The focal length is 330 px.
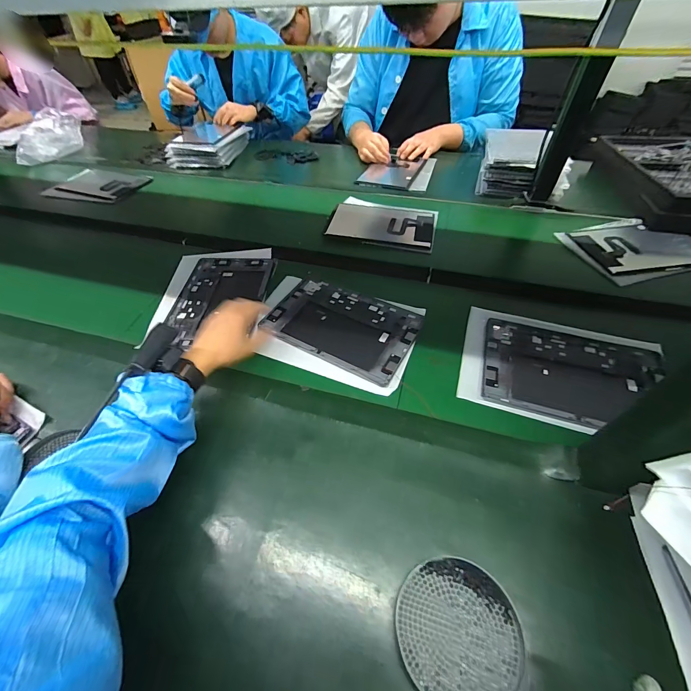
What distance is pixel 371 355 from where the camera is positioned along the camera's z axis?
0.55 metres

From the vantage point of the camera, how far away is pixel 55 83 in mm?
1413

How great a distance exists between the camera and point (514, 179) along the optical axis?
2.829 feet

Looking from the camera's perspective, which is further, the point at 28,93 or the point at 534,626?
the point at 28,93

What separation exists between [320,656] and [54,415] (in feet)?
1.63

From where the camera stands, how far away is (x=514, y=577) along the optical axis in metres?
0.36

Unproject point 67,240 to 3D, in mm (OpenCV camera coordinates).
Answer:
(-1380, -520, 1582)

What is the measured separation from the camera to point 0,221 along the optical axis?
130.5 centimetres

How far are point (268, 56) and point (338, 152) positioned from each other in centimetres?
41.2

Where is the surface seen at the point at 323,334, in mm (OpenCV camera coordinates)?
(-39, -19, 578)

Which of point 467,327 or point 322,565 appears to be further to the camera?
point 467,327

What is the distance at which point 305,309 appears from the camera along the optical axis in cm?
61.4

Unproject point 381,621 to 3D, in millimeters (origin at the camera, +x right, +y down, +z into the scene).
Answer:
(34, 271, 334)

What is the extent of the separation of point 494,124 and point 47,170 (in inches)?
62.66

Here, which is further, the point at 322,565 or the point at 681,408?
the point at 322,565

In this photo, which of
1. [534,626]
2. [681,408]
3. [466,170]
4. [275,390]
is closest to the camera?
[681,408]

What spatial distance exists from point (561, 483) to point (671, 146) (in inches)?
45.27

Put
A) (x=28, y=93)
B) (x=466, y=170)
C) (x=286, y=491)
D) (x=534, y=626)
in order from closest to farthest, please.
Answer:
1. (x=534, y=626)
2. (x=286, y=491)
3. (x=466, y=170)
4. (x=28, y=93)

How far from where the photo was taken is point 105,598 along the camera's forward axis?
0.23 m

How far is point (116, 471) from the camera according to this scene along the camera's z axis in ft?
1.00

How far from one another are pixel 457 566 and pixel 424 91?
1.48 metres

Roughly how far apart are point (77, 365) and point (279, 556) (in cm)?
44.7

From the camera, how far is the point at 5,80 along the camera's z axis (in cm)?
136.9
